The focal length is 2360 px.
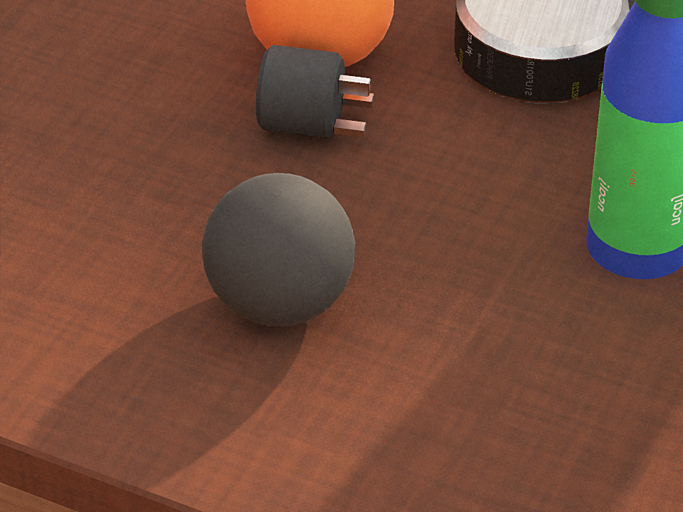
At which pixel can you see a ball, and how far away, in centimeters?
(278, 249), 99.3 centimeters

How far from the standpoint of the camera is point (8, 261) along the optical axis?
1.069 metres

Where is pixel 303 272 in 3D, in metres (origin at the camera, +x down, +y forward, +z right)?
(0.007, 0.997, -0.016)

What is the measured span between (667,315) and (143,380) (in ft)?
0.766

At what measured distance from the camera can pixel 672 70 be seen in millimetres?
985

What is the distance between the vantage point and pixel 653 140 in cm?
100.7

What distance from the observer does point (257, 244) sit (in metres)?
0.994

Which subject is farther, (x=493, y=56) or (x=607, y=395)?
(x=493, y=56)

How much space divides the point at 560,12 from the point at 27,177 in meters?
0.270

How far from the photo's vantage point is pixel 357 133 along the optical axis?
1.119 meters

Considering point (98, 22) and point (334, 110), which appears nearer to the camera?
point (334, 110)

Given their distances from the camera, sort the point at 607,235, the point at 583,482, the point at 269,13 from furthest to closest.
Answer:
the point at 269,13 > the point at 607,235 > the point at 583,482

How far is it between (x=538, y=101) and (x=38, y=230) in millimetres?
251

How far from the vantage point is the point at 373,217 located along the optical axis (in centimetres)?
109.2

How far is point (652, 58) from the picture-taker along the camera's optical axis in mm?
984

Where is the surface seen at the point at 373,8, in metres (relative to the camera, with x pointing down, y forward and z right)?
(-0.119, 1.134, 0.016)

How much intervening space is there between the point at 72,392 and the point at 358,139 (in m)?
0.209

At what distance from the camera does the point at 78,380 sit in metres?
1.015
